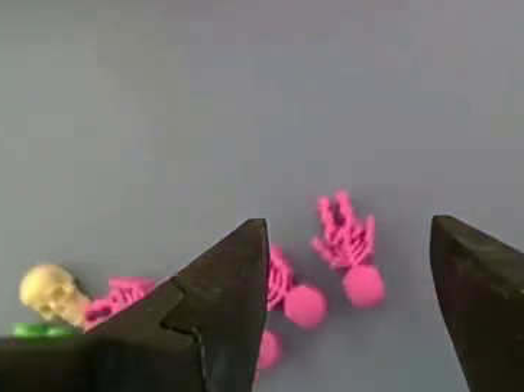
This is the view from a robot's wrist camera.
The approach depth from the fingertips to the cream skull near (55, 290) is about 0.03 meters.
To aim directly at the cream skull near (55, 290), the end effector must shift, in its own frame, down.
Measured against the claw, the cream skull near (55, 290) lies left.
